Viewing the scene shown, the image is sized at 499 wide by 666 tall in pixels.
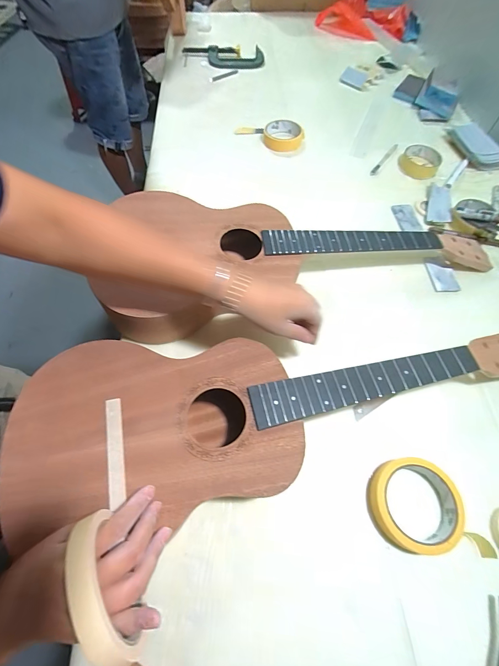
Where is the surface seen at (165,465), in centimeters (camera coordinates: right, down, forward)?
(-8.4, 13.3, 30.8)

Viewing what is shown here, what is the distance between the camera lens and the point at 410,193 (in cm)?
62.8

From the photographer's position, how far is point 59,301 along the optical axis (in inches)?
26.63

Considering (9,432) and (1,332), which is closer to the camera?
(9,432)

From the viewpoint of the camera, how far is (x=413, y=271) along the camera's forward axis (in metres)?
0.527

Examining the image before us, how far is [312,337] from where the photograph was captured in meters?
0.391

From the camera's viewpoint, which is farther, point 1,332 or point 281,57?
point 281,57

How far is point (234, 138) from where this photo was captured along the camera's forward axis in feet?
2.408

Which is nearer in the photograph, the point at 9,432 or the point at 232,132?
the point at 9,432

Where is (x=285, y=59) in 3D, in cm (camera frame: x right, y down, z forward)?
(10.5, -80.9, 91.3)

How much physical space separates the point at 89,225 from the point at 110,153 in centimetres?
122.9

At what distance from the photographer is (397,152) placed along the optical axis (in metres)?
0.667

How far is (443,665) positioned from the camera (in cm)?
30.4

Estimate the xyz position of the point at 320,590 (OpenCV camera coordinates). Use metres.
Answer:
(0.079, 0.286, 0.342)

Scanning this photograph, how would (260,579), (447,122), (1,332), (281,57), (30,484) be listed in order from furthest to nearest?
(281,57) → (447,122) → (1,332) → (260,579) → (30,484)

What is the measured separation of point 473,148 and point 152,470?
2.873 ft

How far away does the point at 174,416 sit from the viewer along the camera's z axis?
331 mm

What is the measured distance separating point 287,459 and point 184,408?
0.400 ft

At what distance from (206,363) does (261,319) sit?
8.4 centimetres

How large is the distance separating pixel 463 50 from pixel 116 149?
1.168 meters

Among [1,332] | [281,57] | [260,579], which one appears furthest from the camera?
[281,57]

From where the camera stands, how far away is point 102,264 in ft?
0.989

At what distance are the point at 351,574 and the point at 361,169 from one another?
69.8 centimetres
